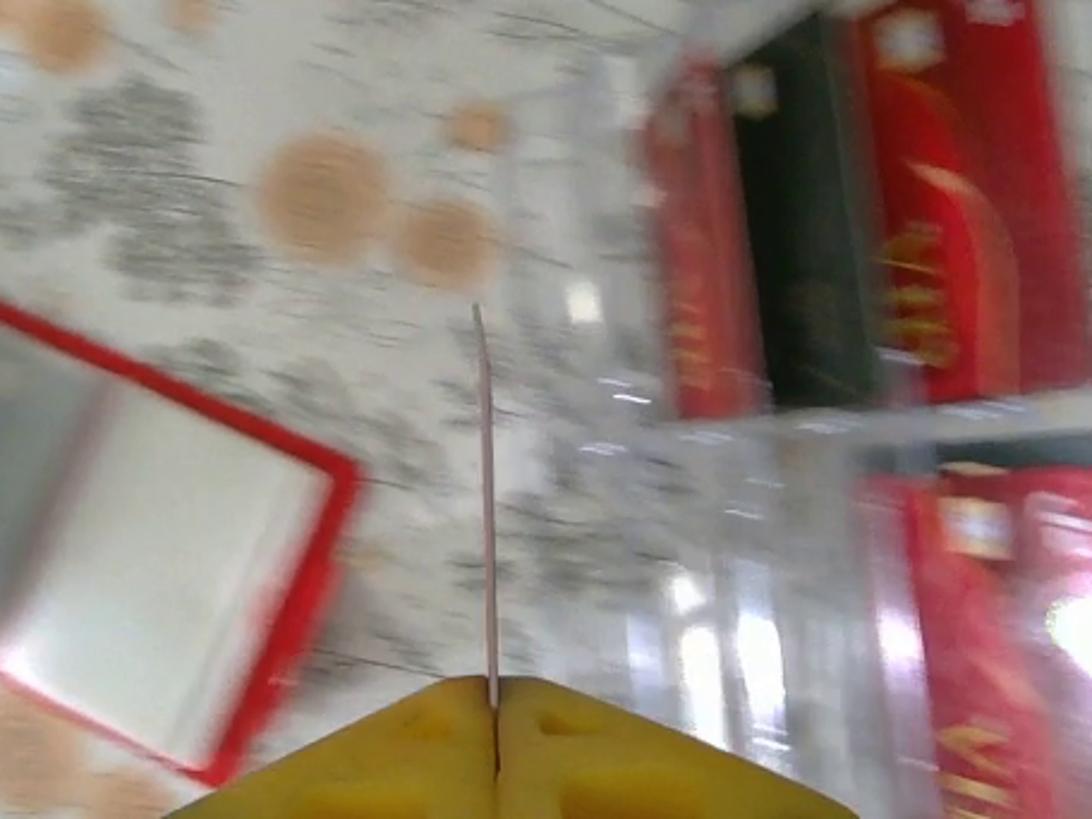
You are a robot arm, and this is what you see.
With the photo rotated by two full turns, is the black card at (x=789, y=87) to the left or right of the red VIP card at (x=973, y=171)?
Left
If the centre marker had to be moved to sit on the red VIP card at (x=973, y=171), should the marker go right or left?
Right
